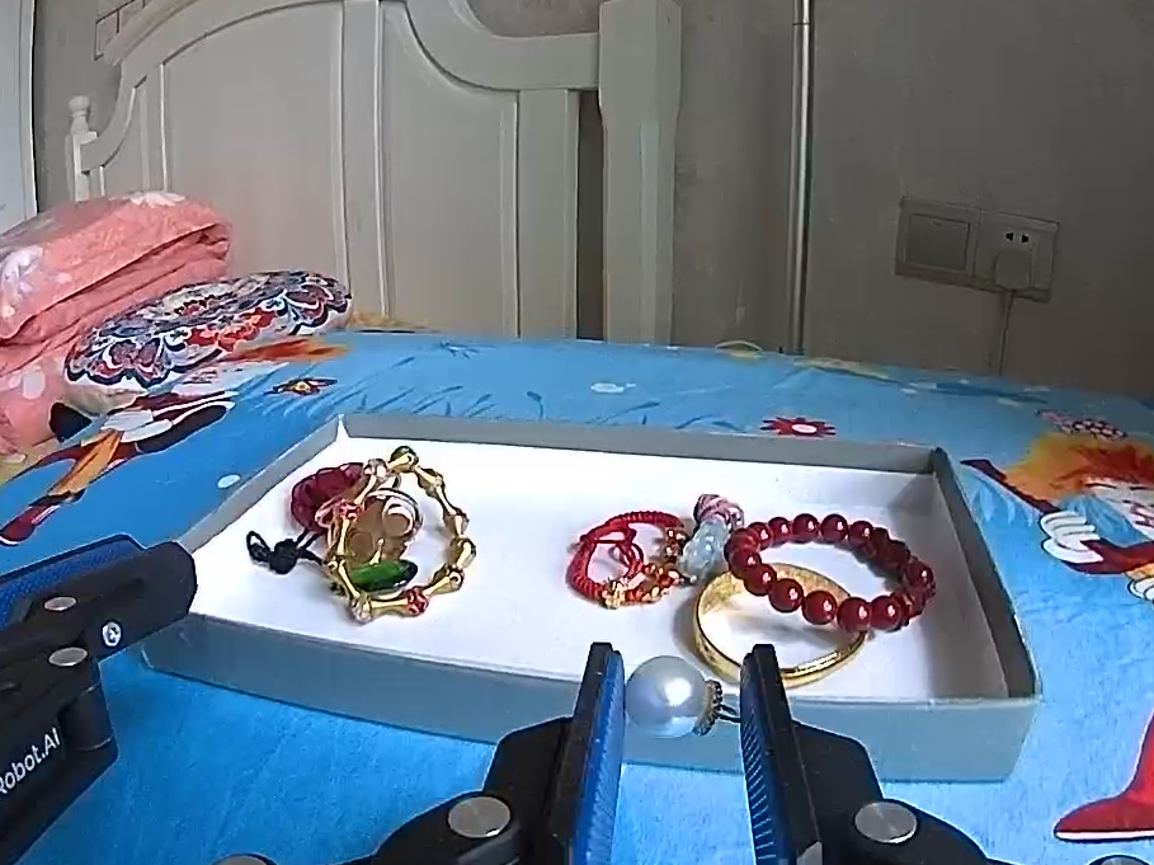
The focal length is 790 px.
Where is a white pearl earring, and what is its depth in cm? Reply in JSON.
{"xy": [667, 696], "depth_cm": 12.1}
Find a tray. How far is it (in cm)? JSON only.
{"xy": [546, 694], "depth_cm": 20.1}
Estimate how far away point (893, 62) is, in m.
0.73
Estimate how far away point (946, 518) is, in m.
0.31
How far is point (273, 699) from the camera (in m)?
0.23
